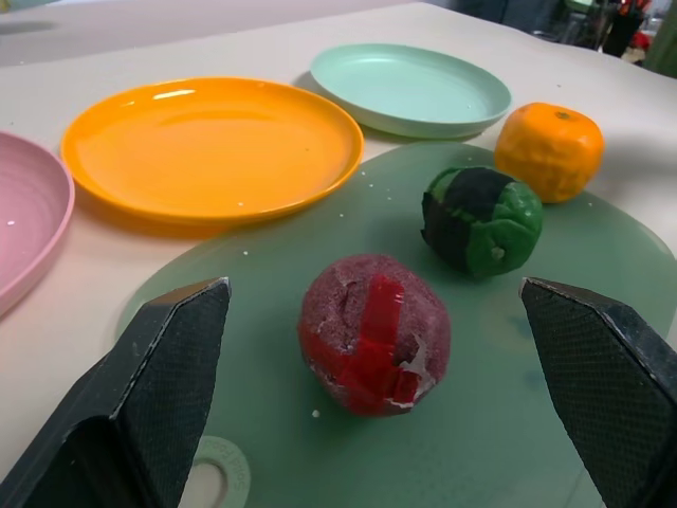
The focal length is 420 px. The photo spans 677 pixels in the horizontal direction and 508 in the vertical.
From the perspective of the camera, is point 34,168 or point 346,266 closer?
point 346,266

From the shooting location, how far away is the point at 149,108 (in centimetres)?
32.9

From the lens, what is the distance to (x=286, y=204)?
235mm

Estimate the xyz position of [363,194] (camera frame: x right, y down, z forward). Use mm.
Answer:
(17, -42, 281)

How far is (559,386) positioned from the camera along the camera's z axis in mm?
85

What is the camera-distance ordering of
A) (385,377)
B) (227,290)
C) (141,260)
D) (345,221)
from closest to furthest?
(227,290) < (385,377) < (141,260) < (345,221)

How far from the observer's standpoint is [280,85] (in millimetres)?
356

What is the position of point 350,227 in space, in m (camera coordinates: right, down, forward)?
(0.007, -0.017, 0.252)

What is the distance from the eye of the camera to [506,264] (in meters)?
0.207

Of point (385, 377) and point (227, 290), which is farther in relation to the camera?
point (385, 377)

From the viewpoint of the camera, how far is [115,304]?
0.645 feet

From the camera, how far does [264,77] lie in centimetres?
42.3

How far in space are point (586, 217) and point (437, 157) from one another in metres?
0.116

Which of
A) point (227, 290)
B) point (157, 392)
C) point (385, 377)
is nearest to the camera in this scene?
point (157, 392)

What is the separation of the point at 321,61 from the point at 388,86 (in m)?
0.075

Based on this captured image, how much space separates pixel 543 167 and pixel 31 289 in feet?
0.983

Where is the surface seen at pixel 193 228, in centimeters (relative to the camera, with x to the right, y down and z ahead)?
(-8.4, -1.6, 23.9)

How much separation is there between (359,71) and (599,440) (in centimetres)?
43.7

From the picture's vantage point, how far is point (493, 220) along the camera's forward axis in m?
0.196

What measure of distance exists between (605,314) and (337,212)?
0.201 meters

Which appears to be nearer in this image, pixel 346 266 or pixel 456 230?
pixel 346 266

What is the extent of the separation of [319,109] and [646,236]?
257mm

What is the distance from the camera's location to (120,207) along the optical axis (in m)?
0.220
